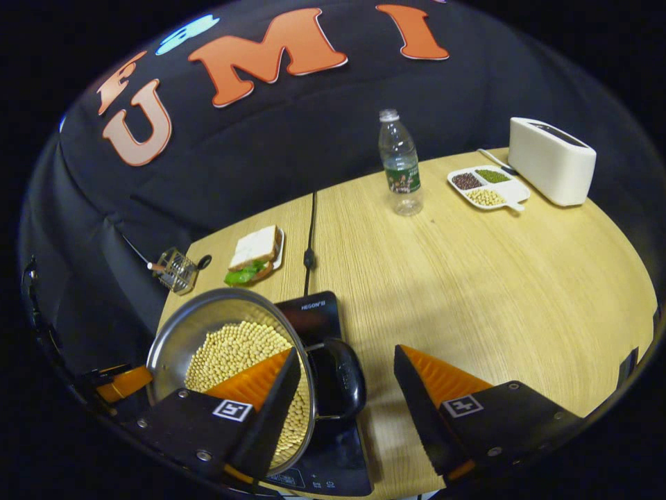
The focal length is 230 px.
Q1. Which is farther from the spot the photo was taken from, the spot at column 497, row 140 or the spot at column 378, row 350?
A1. the spot at column 497, row 140

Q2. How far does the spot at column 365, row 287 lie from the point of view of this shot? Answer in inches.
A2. 12.8 inches

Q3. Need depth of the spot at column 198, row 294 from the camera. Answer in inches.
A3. 16.9 inches

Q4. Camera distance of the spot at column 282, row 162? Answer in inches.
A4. 22.0 inches

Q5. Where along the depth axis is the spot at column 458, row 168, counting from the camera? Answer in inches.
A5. 18.1 inches

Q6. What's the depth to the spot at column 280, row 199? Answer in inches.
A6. 25.6 inches

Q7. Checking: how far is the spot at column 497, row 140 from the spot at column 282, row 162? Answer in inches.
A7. 27.7 inches

